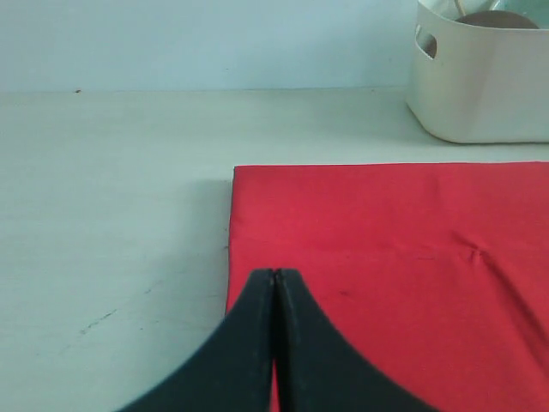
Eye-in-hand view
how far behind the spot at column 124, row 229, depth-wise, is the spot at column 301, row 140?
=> 13.9 centimeters
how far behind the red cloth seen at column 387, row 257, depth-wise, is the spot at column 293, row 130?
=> 20.0 centimeters
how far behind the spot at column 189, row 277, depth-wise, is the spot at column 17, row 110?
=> 25.9 centimeters
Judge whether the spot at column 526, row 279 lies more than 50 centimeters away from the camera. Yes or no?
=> No
